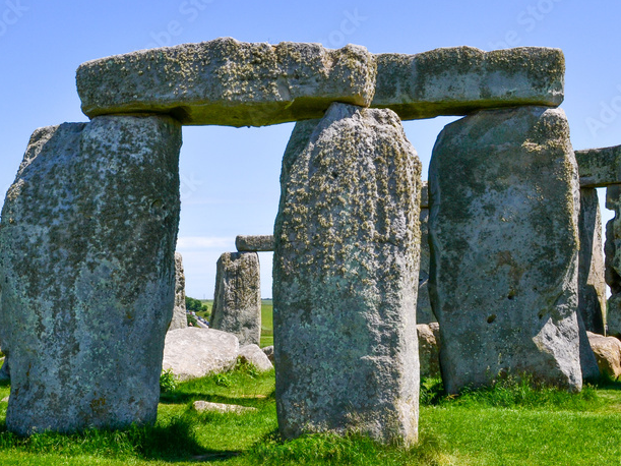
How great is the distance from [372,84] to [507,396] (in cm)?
437

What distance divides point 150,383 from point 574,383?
5.48 meters

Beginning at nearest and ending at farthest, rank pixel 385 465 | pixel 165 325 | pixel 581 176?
pixel 385 465 → pixel 165 325 → pixel 581 176

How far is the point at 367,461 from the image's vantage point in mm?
6805

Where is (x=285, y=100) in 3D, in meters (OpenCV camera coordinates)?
(-0.20, -1.06, 7.55)

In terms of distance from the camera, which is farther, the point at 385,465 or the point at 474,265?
the point at 474,265

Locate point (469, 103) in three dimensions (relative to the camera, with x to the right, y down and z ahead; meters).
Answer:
(1.87, -1.54, 11.32)

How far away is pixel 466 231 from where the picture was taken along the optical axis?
11295mm

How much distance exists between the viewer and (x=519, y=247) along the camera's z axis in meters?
11.2

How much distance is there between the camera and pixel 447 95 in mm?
11256

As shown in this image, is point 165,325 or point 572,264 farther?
point 572,264

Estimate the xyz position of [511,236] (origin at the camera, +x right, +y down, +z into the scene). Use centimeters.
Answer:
(234, 4, 1119)

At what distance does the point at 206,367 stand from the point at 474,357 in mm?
4595

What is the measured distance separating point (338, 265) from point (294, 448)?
4.59 ft

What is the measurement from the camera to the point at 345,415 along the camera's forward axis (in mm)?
7074

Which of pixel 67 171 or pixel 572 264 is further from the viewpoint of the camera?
pixel 572 264

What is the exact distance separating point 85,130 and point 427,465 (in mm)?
3900

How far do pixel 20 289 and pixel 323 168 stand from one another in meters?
2.72

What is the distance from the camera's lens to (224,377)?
1373 cm

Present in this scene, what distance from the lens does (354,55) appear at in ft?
24.7

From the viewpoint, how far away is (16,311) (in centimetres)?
771

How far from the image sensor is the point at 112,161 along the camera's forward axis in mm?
7755

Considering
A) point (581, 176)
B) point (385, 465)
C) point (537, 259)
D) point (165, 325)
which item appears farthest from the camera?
point (581, 176)
